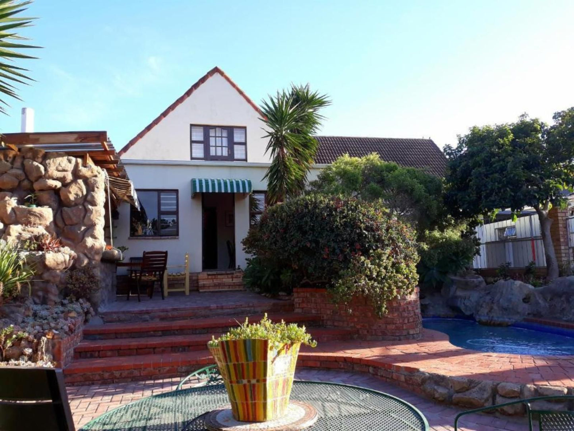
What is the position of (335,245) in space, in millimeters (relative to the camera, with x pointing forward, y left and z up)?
(8406, -927, -562)

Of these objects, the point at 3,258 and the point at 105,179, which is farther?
the point at 105,179

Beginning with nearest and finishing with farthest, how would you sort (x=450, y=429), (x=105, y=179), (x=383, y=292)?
1. (x=450, y=429)
2. (x=383, y=292)
3. (x=105, y=179)

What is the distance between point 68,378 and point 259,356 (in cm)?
494

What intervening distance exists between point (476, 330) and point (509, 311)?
1.41m

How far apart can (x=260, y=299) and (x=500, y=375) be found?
5679 millimetres

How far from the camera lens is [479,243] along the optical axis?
15.3 m

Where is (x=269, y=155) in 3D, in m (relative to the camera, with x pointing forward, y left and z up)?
(16.02, 0.62, 2.16)

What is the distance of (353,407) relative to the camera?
9.57 ft

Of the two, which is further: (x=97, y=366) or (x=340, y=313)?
(x=340, y=313)

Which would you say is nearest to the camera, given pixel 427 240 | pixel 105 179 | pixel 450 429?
pixel 450 429

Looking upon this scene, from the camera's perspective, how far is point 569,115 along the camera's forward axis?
1243 centimetres

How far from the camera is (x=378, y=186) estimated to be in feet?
41.3

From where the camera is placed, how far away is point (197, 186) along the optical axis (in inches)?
584

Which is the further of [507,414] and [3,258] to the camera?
[3,258]

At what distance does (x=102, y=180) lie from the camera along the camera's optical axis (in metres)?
9.66

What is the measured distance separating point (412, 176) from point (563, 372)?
334 inches

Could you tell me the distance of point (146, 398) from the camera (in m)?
3.39

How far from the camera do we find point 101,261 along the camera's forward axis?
951 centimetres

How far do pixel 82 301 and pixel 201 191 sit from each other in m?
6.95

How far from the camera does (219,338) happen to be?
2838mm

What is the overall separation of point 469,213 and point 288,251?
7.52 meters

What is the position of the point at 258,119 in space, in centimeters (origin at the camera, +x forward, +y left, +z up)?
(1647, 108, 355)
